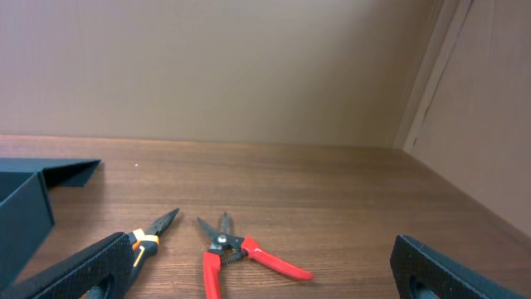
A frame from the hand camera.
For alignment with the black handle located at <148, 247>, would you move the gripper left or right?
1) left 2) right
1)
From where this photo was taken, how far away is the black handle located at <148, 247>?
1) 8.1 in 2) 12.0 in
2)
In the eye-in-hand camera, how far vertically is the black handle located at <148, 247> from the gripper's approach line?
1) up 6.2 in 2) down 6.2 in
2)
